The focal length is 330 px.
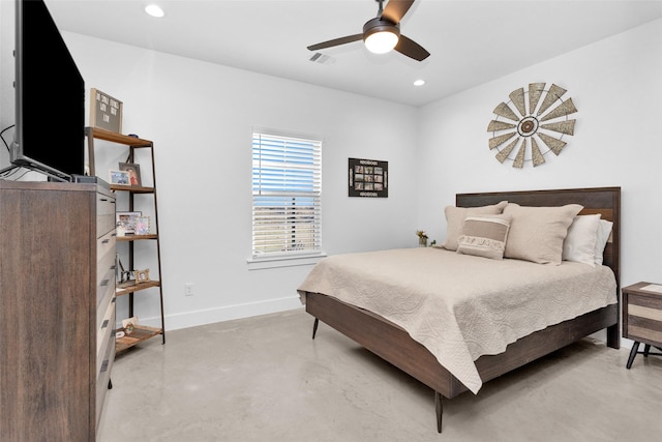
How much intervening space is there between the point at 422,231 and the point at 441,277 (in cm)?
276

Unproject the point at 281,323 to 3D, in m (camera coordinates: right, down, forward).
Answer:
(-0.51, 1.06, 3.43)

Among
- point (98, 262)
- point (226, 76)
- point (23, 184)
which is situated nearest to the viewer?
point (23, 184)

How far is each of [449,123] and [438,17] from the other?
202 cm

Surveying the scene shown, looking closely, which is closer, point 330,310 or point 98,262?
point 98,262

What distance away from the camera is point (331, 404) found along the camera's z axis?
201cm

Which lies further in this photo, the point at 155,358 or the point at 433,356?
the point at 155,358

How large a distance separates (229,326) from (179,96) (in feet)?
7.65

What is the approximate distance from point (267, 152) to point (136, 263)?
5.68ft

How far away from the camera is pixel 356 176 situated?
14.2 ft

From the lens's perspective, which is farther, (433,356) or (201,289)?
(201,289)

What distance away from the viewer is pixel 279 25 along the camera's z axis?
2695 millimetres

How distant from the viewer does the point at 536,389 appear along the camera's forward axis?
2152mm

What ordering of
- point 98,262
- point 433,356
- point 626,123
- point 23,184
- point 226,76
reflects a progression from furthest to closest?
point 226,76 → point 626,123 → point 433,356 → point 98,262 → point 23,184

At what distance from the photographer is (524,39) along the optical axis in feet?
9.61

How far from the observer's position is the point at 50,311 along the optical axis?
3.39 ft

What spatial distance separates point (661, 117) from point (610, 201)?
0.72 meters

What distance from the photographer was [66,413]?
1.05 metres

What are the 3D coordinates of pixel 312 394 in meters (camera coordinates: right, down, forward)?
(-0.12, 1.10, 2.11)

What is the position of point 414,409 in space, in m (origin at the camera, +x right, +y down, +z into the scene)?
(0.49, 1.10, 1.95)

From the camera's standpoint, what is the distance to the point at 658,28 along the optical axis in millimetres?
2619

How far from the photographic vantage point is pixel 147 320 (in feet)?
10.4

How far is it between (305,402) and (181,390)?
2.72 feet
